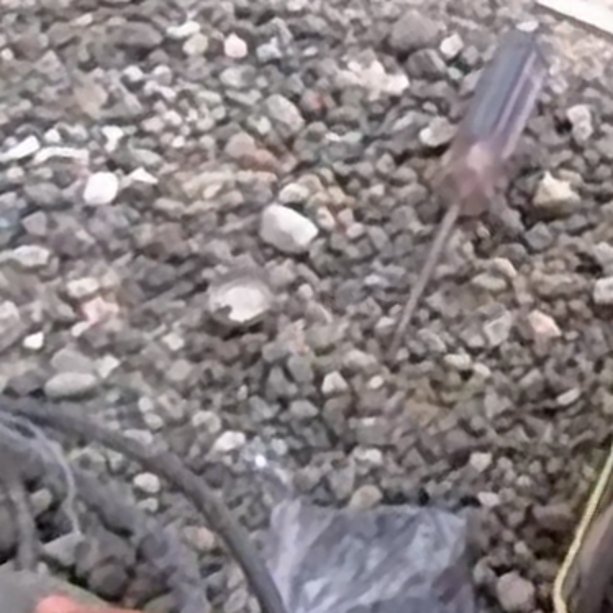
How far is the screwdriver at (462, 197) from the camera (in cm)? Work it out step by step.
Opposite edges: (534, 32), (392, 356)
True span parallel to the image plane ≈ 15.9 cm
Apparent span = √((534 - 392)² + (356 - 32)²) = 354 px
Focal length ≈ 1310 px
Distance from the camera = focal length · true span / apparent span = 1310 · 15.9 / 354 = 58.8 cm
